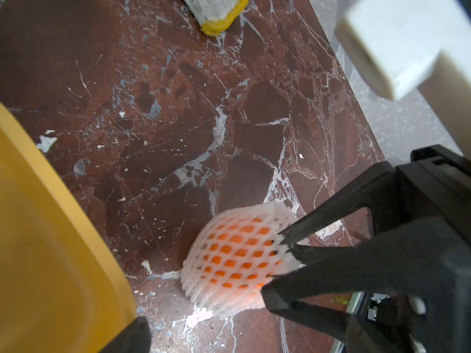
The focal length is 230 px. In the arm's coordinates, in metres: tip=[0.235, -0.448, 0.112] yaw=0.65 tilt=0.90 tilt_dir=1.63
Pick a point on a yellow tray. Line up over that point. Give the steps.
Yellow tray: at (30, 302)
Where the gripper would land: (173, 297)
Gap right in the image ~ -0.083 m
Gap up in the image ~ 0.004 m
Image right, in the arm's axes = (cos(yaw), sin(yaw)) = (cos(0.65), sin(0.65)) = (0.796, 0.605)
Image up, in the arm's axes = (-sin(yaw), cos(yaw)) = (-0.605, 0.796)
Move = gap right * image right + gap up * image up = -0.083 * (0.796, 0.605) + 0.004 * (-0.605, 0.796) = (-0.068, -0.047) m
Goal = tip + move = (0.235, -0.448) + (-0.068, -0.047) = (0.167, -0.495) m
Distance to move = sqrt((-0.068)**2 + (-0.047)**2) = 0.083 m
Lined up already (within 0.02 m)? 0.083 >= 0.02, so no
